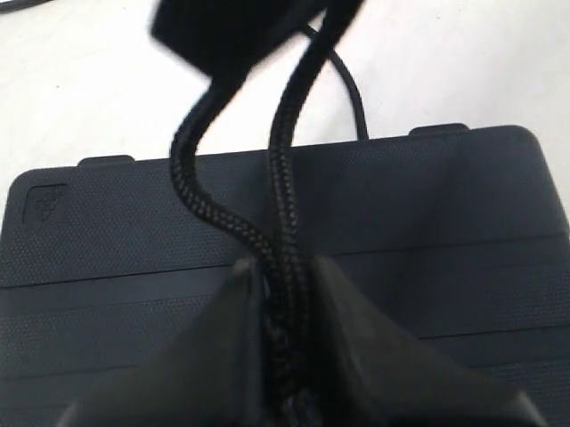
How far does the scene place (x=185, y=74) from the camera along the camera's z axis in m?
0.316

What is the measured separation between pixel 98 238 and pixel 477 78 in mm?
266

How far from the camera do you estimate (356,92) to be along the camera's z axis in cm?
30.4

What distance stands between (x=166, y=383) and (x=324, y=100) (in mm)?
263

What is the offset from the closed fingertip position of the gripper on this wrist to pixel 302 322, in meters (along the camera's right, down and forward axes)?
(0.003, -0.002, -0.017)

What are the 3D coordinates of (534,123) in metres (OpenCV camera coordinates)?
(0.165, -0.046, 0.291)

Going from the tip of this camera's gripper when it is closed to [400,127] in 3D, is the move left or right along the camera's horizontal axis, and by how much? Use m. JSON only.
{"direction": "right", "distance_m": 0.076}

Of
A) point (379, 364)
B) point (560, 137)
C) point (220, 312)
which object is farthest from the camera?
point (560, 137)

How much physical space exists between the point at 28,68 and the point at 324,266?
310 mm

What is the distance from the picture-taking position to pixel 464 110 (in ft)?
0.973

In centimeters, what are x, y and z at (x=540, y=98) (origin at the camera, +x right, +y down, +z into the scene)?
(17.3, -6.5, 29.9)

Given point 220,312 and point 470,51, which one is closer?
point 220,312

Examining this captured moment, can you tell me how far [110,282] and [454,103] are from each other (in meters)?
0.244

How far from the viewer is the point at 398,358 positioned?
0.068 metres

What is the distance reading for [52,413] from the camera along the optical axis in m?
0.146

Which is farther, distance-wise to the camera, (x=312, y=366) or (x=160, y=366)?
(x=312, y=366)

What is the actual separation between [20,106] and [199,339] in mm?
300

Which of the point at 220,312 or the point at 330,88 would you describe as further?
the point at 330,88

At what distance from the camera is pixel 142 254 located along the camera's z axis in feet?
0.548

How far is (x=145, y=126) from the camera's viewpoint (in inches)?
11.77

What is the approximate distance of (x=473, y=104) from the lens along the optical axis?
0.979 feet

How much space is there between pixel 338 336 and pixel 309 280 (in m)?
0.030

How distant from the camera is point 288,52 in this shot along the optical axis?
32.3 centimetres

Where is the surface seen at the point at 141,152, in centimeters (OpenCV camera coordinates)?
(-9.4, -2.7, 29.1)

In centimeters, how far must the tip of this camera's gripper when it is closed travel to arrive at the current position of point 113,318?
7.3

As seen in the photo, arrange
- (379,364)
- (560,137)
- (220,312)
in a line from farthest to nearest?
(560,137)
(220,312)
(379,364)

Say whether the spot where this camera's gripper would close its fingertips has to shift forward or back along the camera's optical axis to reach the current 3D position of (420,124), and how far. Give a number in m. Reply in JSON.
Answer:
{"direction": "forward", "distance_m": 0.173}
